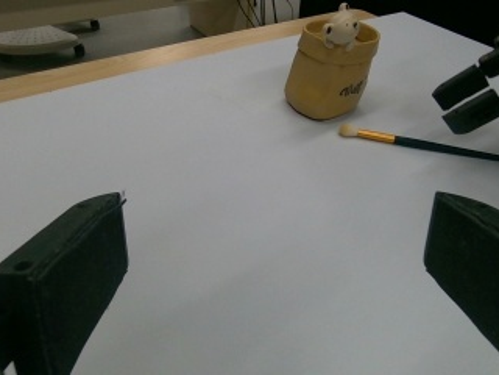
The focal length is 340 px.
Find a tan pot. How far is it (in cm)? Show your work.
Position in the image: (328, 75)
Opposite edges: (295, 57), (367, 79)
Apparent span = sqrt((367 - 295)^2 + (79 - 57)^2) = 75 px
Real span ≈ 7.4 cm
Depth = focal length * real span / apparent span = 340 * 7.4 / 75 = 33.5 cm
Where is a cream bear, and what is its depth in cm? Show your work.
Position in the image: (342, 27)
Opposite edges: (329, 18), (354, 39)
Apparent span = sqrt((354 - 329)^2 + (39 - 18)^2) = 33 px
Real span ≈ 2.8 cm
Depth = focal length * real span / apparent span = 340 * 2.8 / 33 = 28.8 cm
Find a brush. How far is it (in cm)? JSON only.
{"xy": [348, 132], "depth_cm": 32.8}
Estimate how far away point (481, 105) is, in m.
0.266
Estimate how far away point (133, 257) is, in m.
0.220
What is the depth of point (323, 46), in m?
0.299
